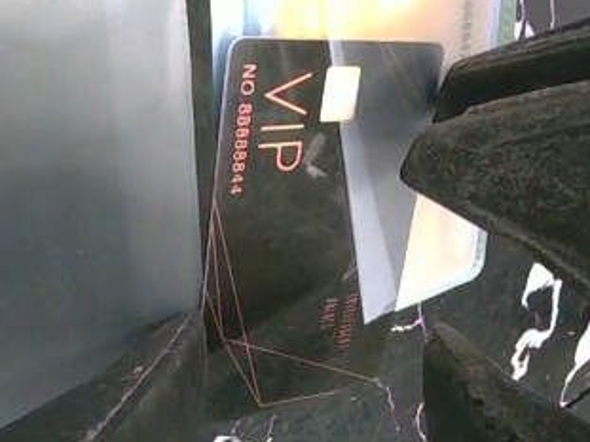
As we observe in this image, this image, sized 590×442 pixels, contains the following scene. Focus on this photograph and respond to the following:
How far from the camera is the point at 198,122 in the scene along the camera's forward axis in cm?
13.2

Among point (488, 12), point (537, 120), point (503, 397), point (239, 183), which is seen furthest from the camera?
point (488, 12)

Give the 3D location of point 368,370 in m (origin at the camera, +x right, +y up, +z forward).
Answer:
(0.019, -0.038, 0.189)

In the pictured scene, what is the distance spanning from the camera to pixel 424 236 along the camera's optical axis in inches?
7.10

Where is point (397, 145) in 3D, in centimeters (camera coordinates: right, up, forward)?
(2.2, 1.6, 16.2)

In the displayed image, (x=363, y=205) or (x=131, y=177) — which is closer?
(x=131, y=177)

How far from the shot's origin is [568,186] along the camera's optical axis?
0.126 metres

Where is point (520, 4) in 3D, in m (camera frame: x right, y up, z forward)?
(0.056, 0.053, 0.182)

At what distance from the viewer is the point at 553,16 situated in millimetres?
191

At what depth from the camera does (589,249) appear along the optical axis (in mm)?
130

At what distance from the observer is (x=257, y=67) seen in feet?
0.442

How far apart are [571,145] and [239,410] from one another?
3.92 inches

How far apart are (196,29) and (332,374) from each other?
9.4cm

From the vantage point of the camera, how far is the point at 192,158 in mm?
134

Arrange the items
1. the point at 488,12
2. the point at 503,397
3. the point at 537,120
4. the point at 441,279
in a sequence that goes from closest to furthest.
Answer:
the point at 503,397 < the point at 537,120 < the point at 488,12 < the point at 441,279

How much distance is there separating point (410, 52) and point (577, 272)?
5.7 cm

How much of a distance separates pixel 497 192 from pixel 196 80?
0.185ft

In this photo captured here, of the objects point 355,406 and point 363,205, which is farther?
point 355,406

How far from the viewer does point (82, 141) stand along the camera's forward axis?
0.121 metres

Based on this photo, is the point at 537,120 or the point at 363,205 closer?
the point at 537,120

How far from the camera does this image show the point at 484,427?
0.293 ft

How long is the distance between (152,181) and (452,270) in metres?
0.094

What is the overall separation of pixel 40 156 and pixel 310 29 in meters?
0.054
